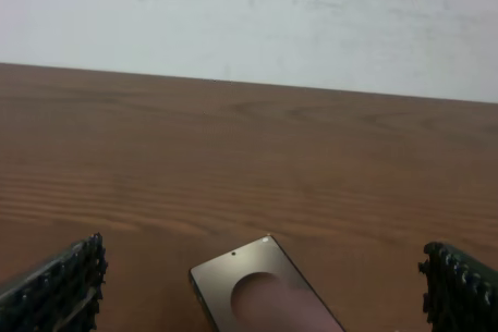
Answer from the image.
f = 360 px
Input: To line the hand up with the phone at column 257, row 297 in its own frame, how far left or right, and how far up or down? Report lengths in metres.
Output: left: 0.012 m, then down: 0.155 m
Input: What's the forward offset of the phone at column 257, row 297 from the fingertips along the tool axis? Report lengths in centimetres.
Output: 11.6 cm
